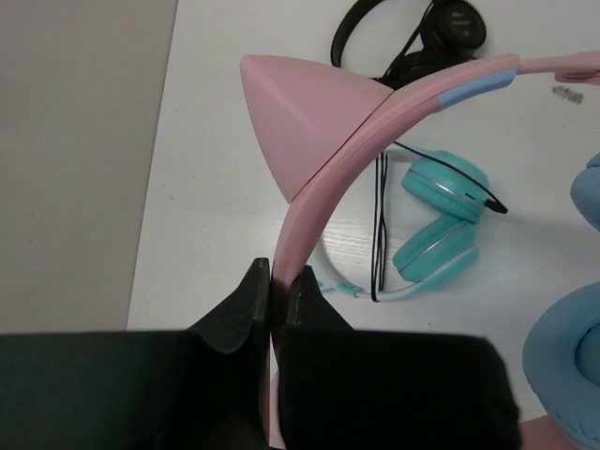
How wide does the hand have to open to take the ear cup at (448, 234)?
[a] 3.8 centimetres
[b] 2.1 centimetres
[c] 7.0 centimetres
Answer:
a
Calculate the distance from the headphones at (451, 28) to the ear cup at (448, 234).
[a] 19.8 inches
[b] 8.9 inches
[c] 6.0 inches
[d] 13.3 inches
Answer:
b
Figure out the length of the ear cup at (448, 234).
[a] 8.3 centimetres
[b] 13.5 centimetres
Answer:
a
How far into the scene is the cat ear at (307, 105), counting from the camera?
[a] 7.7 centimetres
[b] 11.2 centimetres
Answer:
b
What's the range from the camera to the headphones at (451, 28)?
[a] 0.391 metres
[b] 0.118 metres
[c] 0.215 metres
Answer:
a
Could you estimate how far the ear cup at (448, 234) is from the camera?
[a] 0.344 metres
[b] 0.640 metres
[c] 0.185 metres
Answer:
a
